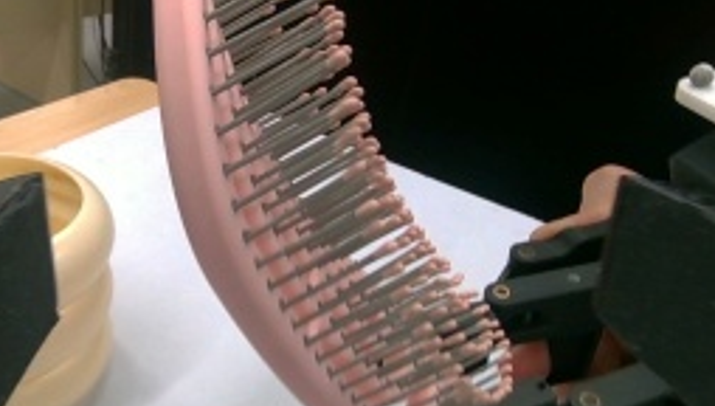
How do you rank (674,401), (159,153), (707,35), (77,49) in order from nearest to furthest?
(674,401)
(159,153)
(707,35)
(77,49)

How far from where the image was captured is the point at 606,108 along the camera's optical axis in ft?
3.675

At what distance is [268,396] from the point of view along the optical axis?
0.316 m

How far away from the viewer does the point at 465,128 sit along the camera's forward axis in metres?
1.223

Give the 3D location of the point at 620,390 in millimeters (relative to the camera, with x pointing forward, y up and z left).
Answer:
(168, -48, -66)

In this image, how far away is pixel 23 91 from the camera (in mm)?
1912

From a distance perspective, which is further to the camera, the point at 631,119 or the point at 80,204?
the point at 631,119

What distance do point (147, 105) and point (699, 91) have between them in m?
0.520

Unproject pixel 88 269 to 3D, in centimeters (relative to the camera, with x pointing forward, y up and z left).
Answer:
(24.4, -2.8, 11.3)

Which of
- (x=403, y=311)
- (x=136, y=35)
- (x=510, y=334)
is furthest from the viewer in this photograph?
(x=136, y=35)

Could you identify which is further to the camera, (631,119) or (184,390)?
(631,119)

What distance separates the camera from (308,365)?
0.104m

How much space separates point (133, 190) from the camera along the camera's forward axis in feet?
1.450

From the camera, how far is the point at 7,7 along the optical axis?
1.540 meters

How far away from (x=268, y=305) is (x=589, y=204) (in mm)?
169

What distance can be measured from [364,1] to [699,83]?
1090 mm

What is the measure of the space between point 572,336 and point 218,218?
14.7cm

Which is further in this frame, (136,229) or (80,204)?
(136,229)

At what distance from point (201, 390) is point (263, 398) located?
0.032m

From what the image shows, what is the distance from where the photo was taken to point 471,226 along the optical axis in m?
0.497

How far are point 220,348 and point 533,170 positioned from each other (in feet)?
3.198

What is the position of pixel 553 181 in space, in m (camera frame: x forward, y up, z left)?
(1.211, 0.040, -0.358)

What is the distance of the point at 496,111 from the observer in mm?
1188
